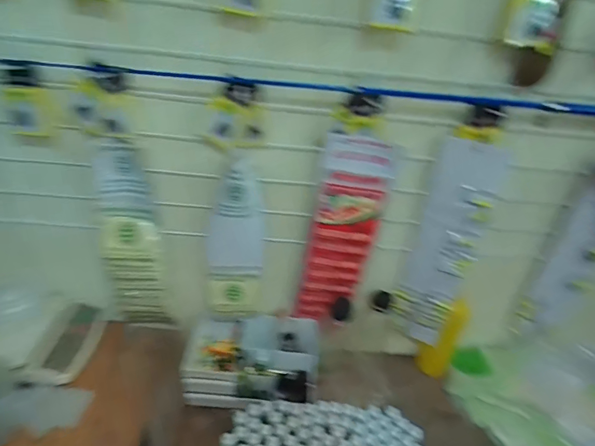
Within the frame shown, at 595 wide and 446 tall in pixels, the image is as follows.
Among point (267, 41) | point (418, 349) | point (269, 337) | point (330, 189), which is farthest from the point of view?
point (418, 349)

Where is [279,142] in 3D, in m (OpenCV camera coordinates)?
(-0.026, -0.118, 0.605)

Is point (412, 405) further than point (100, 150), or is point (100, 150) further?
point (412, 405)

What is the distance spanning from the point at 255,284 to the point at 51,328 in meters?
0.35

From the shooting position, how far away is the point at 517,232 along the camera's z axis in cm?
69.4

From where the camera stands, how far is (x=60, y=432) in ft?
1.97

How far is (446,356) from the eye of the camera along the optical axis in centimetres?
80.0

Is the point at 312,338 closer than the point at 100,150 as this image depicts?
No

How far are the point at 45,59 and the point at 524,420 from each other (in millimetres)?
951

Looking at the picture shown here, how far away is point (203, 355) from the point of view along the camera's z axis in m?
0.73

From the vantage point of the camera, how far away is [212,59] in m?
0.54

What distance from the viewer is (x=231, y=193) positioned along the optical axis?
0.62 metres

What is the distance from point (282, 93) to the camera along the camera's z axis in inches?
21.90

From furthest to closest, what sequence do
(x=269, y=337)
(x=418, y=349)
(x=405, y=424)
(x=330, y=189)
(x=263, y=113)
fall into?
1. (x=418, y=349)
2. (x=269, y=337)
3. (x=405, y=424)
4. (x=330, y=189)
5. (x=263, y=113)

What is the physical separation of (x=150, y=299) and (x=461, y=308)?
55.3 cm

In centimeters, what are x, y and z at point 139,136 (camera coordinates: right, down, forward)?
(-22.5, -12.4, 59.2)

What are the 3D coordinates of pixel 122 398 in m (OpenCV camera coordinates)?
(-0.280, 0.281, 0.665)

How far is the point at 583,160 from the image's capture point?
61.6cm

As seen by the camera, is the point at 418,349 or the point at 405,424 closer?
the point at 405,424

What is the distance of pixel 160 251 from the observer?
2.253 feet

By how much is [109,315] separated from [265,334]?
29.5 centimetres

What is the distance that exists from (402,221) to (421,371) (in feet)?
1.12

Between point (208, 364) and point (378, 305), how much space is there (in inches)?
12.87
